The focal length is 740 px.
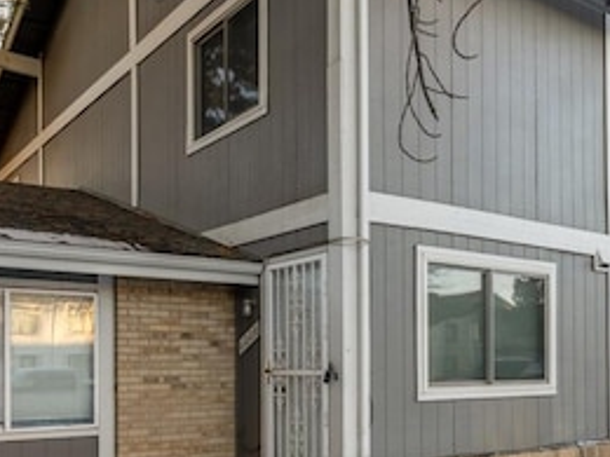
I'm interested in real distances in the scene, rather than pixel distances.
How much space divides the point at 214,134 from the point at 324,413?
3.14 m

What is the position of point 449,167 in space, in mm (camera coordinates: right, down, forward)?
(1256, -527, 6866)

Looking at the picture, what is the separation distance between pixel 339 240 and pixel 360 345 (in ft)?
2.82

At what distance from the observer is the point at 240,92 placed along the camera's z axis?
736 centimetres

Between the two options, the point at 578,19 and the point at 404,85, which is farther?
the point at 578,19

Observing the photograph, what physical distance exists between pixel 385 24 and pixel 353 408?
3.18m

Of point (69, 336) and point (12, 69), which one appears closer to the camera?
point (69, 336)

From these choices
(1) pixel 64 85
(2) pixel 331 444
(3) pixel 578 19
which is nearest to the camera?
(2) pixel 331 444

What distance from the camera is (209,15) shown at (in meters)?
7.80

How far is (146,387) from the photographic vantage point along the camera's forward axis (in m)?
6.52

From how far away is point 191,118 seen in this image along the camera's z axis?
26.1 ft

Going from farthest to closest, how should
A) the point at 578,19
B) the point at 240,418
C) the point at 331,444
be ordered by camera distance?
1. the point at 578,19
2. the point at 240,418
3. the point at 331,444

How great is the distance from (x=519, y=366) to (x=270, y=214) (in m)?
2.84

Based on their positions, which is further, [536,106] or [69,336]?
[536,106]

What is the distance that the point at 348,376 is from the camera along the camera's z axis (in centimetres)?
583

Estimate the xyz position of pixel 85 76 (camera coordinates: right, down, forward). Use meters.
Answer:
(-3.17, -2.17, 10.48)

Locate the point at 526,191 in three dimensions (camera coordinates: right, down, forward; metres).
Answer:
(2.13, -0.34, 7.60)

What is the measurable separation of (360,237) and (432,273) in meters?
1.00

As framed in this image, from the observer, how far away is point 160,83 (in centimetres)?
860

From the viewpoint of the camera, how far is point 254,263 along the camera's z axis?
22.3ft

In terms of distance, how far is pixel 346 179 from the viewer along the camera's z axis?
600 cm

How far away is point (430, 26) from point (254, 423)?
3.94 metres

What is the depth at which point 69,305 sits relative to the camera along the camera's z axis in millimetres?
6232
